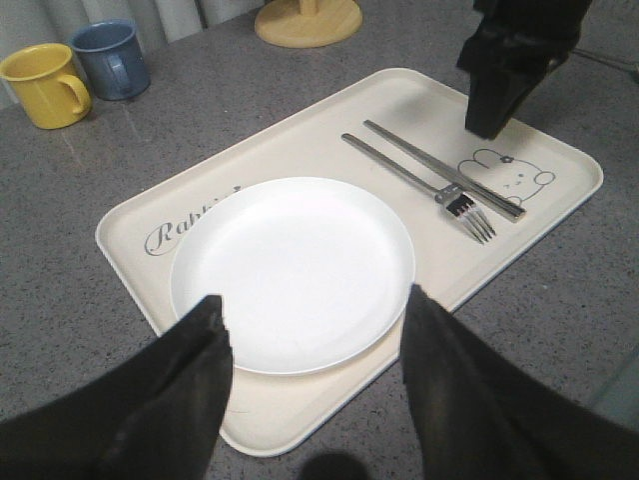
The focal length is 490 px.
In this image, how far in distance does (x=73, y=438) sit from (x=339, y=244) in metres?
0.33

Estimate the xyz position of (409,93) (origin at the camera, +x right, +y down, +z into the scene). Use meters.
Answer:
(0.098, -0.136, 0.539)

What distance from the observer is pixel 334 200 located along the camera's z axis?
1.376ft

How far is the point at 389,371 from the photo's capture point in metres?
0.32

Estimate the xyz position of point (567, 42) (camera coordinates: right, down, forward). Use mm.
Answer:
(166, -118, 332)

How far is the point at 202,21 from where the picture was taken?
707mm

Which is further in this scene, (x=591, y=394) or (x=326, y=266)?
(x=326, y=266)

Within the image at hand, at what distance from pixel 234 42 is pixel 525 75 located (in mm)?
434

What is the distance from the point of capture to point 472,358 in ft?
0.28

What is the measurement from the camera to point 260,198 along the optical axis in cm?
42.4

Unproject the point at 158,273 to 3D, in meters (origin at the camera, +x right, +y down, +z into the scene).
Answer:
(-0.129, 0.044, 0.391)

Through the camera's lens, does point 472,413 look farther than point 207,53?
No

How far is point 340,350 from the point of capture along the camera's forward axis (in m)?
0.33

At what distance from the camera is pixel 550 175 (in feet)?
1.42

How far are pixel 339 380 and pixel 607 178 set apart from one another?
294 mm

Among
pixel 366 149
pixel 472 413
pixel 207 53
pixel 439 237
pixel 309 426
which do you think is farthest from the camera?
pixel 207 53

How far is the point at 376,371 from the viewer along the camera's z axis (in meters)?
0.31

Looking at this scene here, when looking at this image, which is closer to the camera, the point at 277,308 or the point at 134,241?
the point at 277,308

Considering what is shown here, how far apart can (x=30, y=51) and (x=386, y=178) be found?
0.42 metres

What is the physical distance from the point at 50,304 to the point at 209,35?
443 millimetres

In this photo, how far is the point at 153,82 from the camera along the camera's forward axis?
1.993 feet

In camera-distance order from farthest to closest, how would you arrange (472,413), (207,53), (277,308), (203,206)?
(207,53) > (203,206) > (277,308) > (472,413)

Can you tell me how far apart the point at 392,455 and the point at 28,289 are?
30.6 centimetres
